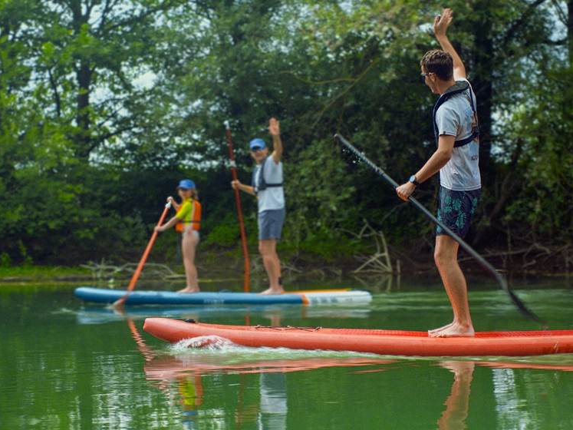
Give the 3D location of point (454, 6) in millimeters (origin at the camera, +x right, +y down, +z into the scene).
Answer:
(2335, -2895, 13431)

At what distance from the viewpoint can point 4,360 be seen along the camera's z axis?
5.95 meters

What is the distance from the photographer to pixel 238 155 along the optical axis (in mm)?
17922

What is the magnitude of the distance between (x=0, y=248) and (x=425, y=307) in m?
10.1

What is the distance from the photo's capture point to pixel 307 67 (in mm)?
16360

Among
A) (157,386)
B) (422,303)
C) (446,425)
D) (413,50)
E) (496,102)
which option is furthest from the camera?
(496,102)

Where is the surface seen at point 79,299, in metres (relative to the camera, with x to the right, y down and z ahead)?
(-2.36, 0.97, 11.03)

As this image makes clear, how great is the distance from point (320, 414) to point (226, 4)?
51.5 ft

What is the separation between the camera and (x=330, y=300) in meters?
9.88

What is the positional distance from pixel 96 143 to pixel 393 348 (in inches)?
574

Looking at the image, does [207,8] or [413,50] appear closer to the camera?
[413,50]

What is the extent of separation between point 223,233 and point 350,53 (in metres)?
4.73

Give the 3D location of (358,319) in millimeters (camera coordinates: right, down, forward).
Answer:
(600, 865, 8039)

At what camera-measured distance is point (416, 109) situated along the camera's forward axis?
645 inches

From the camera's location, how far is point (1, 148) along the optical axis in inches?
622

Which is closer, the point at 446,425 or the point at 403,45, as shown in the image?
the point at 446,425

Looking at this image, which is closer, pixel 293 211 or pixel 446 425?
pixel 446 425

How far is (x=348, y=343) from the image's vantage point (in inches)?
219

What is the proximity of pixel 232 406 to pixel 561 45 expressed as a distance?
40.9ft

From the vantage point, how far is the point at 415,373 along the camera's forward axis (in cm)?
493

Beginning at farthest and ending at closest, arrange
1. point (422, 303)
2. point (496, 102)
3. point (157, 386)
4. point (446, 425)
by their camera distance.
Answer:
point (496, 102)
point (422, 303)
point (157, 386)
point (446, 425)

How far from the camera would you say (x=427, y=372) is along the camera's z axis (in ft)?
16.2

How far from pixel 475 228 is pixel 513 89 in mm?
2580
